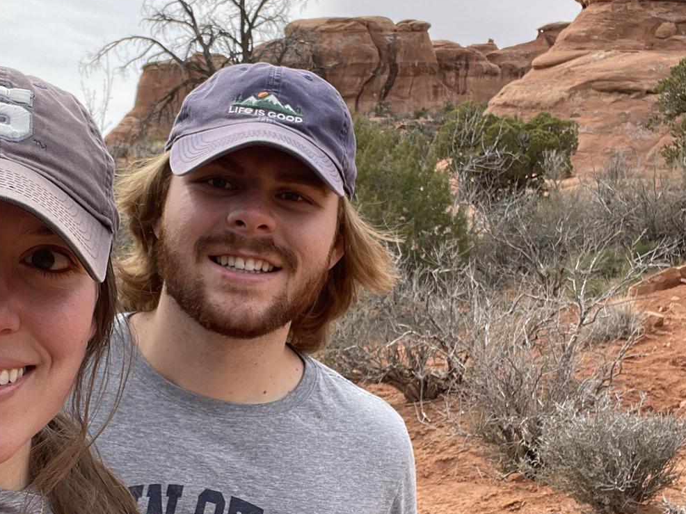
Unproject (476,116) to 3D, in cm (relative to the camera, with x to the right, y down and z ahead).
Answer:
(269, -283, 1861)

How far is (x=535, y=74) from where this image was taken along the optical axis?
3080cm

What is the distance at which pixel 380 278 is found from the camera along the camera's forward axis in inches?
80.7

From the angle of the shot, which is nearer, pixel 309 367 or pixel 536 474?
pixel 309 367

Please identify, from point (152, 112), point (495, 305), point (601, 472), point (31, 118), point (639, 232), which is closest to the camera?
point (31, 118)

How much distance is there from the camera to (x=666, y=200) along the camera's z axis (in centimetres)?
1309

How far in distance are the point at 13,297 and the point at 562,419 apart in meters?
4.28

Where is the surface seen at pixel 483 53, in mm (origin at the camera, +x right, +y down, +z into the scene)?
(9155, -13245, 60313)

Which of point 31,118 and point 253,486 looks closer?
point 31,118

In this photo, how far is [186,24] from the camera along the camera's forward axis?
1806cm

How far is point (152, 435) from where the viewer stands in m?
1.46

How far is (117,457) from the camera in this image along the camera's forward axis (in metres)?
1.43

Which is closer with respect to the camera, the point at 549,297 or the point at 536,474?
the point at 536,474

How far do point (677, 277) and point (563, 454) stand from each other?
6.63 meters

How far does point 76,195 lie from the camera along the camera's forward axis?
0.95 meters

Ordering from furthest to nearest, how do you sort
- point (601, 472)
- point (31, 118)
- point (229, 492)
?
point (601, 472) > point (229, 492) > point (31, 118)

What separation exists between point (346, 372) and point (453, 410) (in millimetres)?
1330

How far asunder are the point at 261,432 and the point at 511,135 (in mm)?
17669

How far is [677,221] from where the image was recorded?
12832mm

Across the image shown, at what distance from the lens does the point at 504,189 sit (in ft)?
52.2

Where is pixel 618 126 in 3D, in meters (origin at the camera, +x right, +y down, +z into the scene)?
(7.67, -3.60, 25.78)

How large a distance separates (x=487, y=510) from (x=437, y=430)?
1.39 m

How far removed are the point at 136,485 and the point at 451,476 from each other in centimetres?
444
